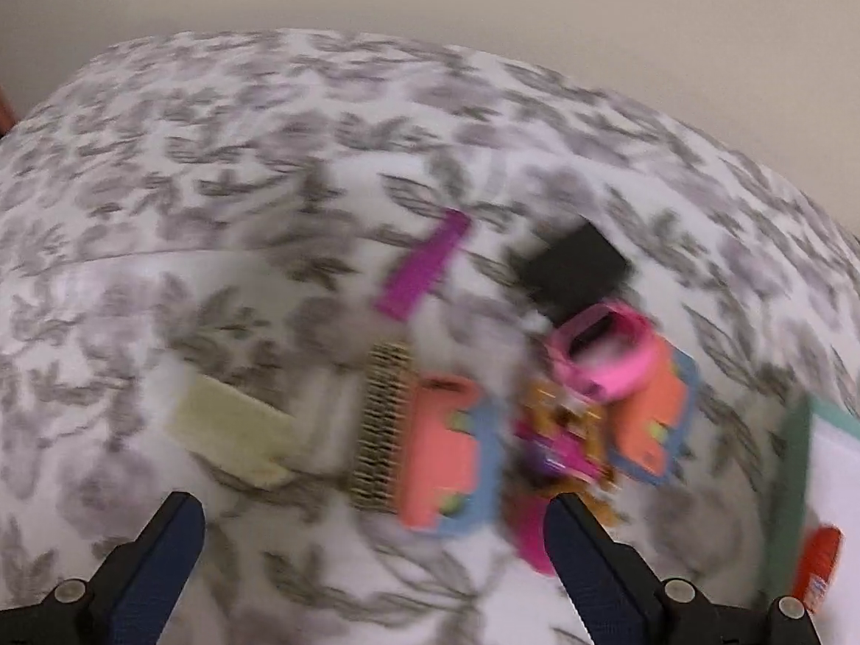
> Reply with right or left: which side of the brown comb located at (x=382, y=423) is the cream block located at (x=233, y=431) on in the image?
left
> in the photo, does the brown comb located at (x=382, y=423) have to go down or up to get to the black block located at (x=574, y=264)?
up
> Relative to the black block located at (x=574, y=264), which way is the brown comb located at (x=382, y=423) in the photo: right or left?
left
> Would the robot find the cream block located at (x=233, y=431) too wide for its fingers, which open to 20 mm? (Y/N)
Y
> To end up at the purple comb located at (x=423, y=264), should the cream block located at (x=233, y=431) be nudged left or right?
right
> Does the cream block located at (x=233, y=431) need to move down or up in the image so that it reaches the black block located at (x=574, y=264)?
up
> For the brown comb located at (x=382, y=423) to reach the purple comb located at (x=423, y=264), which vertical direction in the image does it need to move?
up
